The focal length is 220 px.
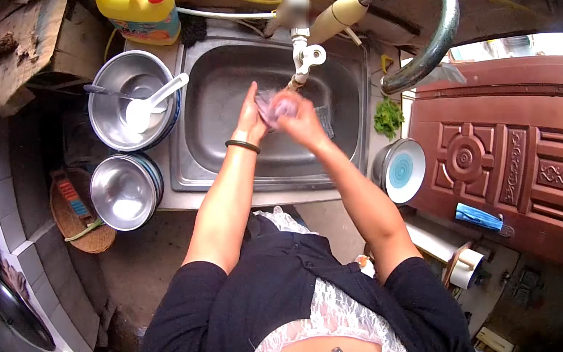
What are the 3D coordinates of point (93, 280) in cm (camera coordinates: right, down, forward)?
(-130.4, 77.4, 100.9)

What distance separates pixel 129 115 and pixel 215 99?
30.8 centimetres

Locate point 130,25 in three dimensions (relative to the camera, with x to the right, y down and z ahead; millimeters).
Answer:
(-284, -276, 270)

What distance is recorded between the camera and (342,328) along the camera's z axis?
0.19m

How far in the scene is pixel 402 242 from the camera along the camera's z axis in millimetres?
324

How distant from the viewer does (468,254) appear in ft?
3.32

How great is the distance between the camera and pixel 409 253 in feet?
0.99

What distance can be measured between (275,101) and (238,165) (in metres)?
0.14

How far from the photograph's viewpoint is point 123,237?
1.06 metres

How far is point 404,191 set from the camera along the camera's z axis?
1.925ft

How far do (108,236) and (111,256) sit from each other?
15.73 inches

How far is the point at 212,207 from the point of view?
0.36m

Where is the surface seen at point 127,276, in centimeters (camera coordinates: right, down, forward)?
(-107.6, 74.1, 118.3)

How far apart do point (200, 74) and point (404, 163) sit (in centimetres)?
66.9

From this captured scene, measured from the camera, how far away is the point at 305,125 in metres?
0.37

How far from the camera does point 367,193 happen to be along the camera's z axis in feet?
1.19
